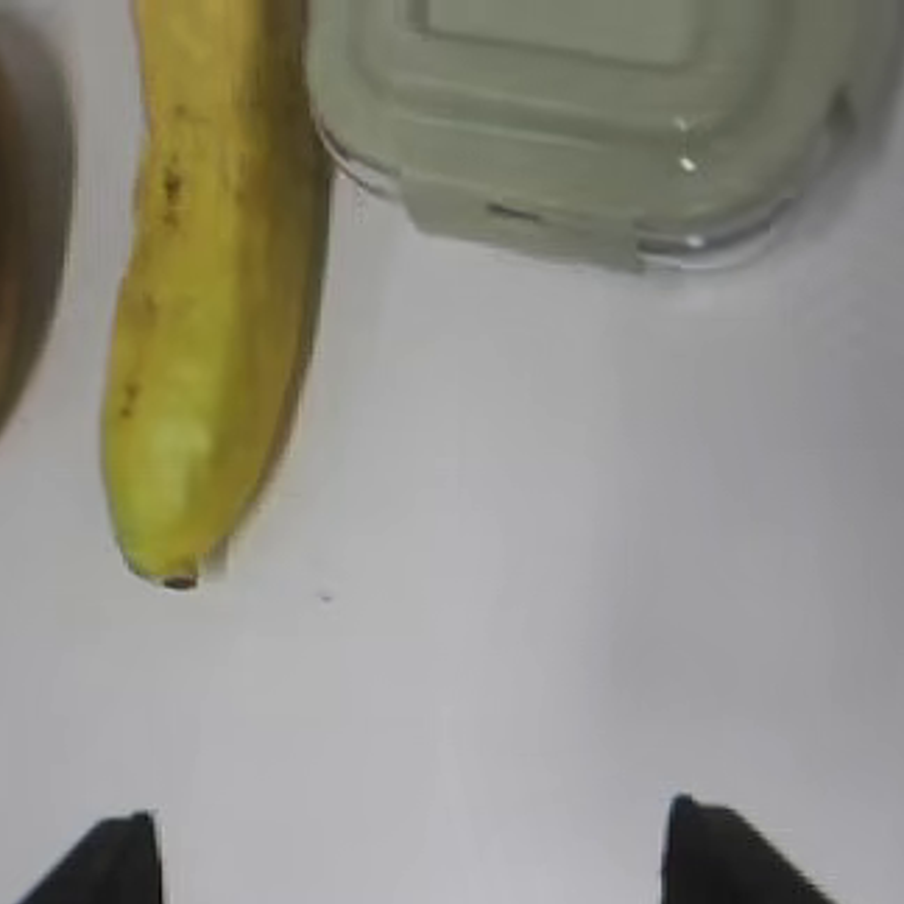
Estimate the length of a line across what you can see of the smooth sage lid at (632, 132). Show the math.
True size: about 9.5 cm
Endpoints: (325, 132), (844, 132)
Size in the image = 844 - 325 = 519 px
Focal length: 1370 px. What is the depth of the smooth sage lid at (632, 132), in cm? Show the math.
Distance from the camera = focal length * true size / size in the image = 1370 * 9.5 / 519 = 25.1 cm
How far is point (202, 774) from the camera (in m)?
0.311
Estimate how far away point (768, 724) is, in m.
0.276
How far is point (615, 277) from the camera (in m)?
0.299
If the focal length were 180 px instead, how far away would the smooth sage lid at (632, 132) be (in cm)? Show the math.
Distance from the camera = focal length * true size / size in the image = 180 * 9.5 / 519 = 3.3 cm
